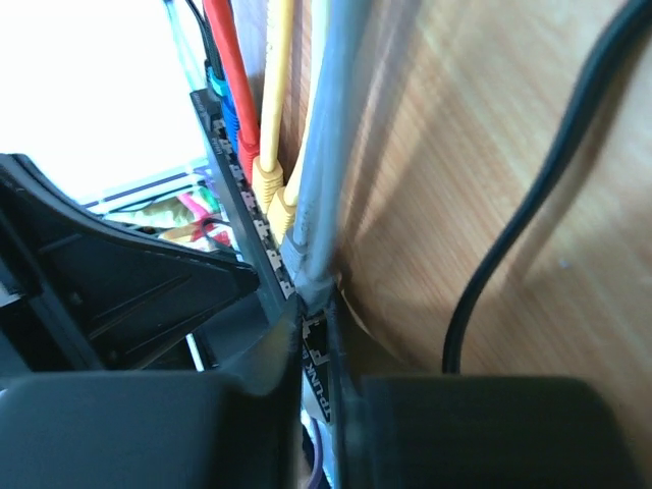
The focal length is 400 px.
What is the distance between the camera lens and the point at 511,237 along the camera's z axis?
51mm

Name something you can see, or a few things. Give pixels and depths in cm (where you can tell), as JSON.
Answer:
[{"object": "thin black cord", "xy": [502, 239]}, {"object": "end grey plug", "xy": [306, 260], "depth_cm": 13.1}]

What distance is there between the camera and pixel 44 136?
466mm

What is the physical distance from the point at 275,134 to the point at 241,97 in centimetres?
1.8

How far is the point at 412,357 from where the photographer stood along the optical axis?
0.107 metres

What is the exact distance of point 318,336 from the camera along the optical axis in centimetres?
14.7

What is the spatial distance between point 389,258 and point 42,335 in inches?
5.35

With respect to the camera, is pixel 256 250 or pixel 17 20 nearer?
pixel 256 250

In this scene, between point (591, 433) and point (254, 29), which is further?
point (254, 29)

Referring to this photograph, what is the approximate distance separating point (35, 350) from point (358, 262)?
0.406ft

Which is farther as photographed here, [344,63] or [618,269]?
[344,63]

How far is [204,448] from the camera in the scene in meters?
0.030

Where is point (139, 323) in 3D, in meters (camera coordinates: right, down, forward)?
(-0.081, 0.036, 0.175)

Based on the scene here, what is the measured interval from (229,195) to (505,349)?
143 millimetres

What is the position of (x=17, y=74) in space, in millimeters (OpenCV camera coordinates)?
(-300, -166, 385)

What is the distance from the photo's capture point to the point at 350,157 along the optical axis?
0.317 ft

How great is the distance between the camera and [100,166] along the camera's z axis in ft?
1.812

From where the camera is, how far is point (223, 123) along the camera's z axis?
0.176m
